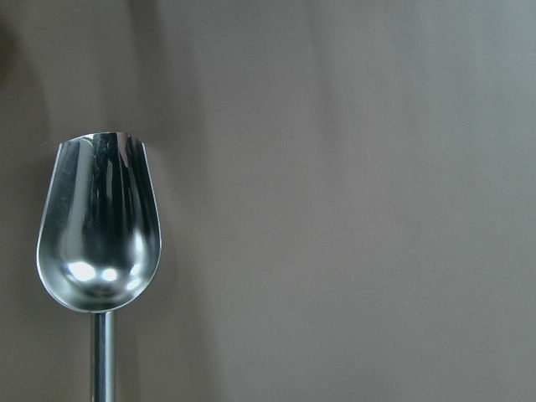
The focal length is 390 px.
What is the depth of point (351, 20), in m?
0.35
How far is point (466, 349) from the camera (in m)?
0.36
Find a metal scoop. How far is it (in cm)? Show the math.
Pixel: (99, 246)
Edges: (37, 255), (154, 275)
Size in the image = sqrt((154 - 37)^2 + (275 - 255)^2) = 119 px
True size ≈ 9.5 cm
Distance = focal length * true size / size in the image = 390 * 9.5 / 119 = 31.1 cm
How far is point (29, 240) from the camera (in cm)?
34.9
